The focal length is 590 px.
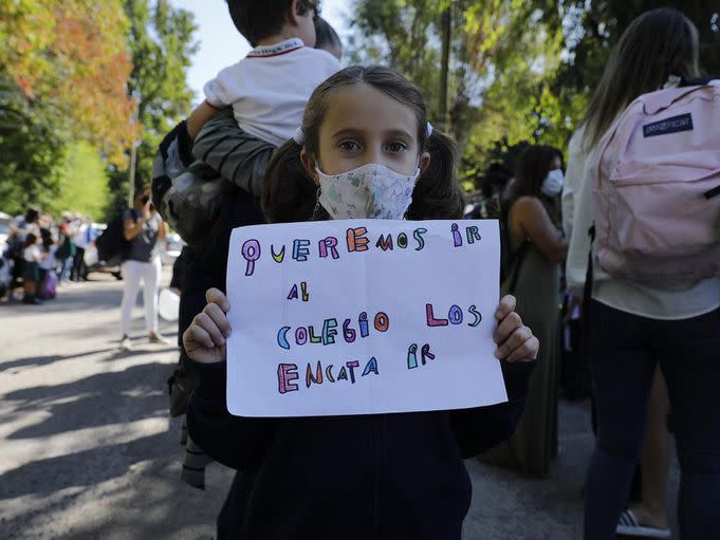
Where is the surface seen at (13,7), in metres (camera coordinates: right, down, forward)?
(-4.99, -3.77, 8.35)

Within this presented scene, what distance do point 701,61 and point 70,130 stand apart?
2158 cm

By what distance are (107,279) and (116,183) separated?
2499 centimetres

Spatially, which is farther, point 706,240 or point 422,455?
point 706,240

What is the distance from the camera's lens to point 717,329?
188 centimetres

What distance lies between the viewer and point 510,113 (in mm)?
16946

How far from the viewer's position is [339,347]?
1.15m

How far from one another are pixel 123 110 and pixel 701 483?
20.4 meters

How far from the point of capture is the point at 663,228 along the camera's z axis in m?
1.84

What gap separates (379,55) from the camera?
19300 millimetres

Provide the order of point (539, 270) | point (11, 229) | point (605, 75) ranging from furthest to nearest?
point (11, 229) > point (539, 270) > point (605, 75)

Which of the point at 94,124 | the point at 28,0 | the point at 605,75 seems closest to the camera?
the point at 605,75

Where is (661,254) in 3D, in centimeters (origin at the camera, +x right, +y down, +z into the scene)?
(94, -5, 186)

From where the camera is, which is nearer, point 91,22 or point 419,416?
point 419,416

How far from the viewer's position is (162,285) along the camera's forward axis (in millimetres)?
12943

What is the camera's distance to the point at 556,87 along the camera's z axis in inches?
320

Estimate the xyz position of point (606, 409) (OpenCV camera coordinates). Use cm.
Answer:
(87, 49, 209)

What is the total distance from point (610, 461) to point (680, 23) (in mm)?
1581

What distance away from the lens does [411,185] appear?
1.32 metres

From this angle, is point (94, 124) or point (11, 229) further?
point (94, 124)

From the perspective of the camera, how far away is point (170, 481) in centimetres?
319

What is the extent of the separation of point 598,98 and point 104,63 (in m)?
16.4

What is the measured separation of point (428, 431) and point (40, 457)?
3.10m
